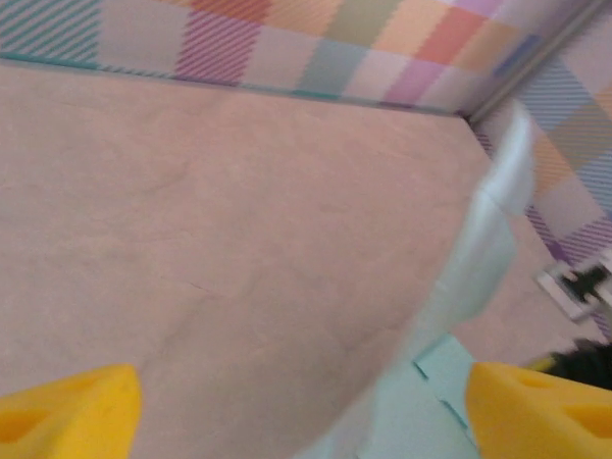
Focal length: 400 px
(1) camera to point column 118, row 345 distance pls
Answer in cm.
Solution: That's 30.0 centimetres.
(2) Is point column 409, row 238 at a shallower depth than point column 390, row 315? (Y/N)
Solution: N.
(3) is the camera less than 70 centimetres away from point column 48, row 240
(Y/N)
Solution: Y.
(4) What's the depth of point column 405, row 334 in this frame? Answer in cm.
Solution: About 43.4 centimetres from the camera.
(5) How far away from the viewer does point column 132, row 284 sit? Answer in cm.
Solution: About 32.9 centimetres from the camera.
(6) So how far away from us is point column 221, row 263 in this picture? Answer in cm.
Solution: Maybe 37.7 centimetres.
